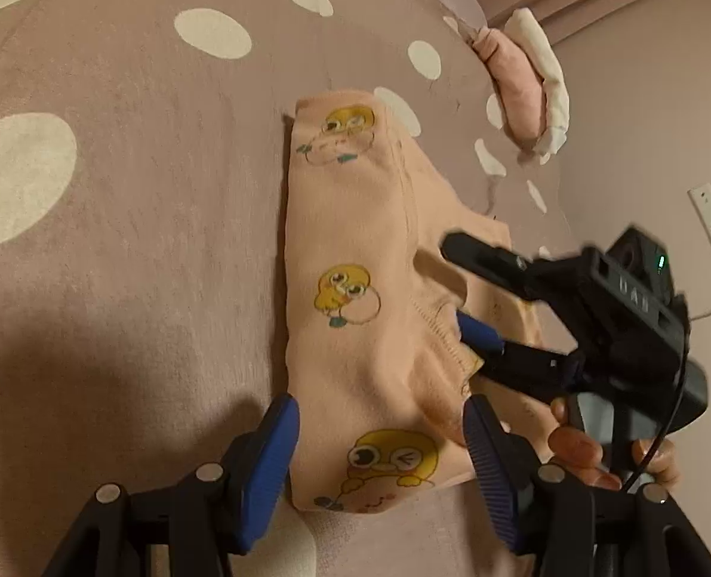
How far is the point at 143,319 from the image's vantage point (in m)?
0.117

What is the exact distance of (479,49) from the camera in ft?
1.682

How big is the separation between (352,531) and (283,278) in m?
0.118

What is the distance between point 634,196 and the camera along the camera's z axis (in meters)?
0.899

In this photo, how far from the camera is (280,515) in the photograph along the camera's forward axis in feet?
0.387

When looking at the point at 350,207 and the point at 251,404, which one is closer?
the point at 251,404

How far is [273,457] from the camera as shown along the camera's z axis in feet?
0.299

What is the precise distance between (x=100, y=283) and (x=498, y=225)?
0.338 metres

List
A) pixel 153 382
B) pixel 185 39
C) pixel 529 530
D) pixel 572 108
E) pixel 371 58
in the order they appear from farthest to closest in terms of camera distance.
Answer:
pixel 572 108 > pixel 371 58 > pixel 185 39 > pixel 153 382 > pixel 529 530

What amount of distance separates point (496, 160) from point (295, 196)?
0.421 metres

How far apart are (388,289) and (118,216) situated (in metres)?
0.115

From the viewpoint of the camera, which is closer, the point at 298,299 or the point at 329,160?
the point at 298,299

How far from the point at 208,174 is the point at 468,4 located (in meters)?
1.199

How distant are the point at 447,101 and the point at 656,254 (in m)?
0.389

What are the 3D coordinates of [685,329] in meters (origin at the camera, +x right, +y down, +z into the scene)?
(0.167, 0.018, 0.129)

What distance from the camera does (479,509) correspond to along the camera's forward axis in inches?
7.47

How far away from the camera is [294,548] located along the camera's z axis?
0.114 metres

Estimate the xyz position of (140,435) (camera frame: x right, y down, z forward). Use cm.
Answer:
(-7.3, 4.7, 9.9)

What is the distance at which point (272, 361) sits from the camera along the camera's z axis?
0.146 metres

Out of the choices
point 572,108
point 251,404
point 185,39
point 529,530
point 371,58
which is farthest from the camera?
point 572,108

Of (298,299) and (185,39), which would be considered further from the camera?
(185,39)

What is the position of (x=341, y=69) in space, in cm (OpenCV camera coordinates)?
(-1.7, -20.7, 30.2)

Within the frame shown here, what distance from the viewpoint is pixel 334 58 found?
303 millimetres
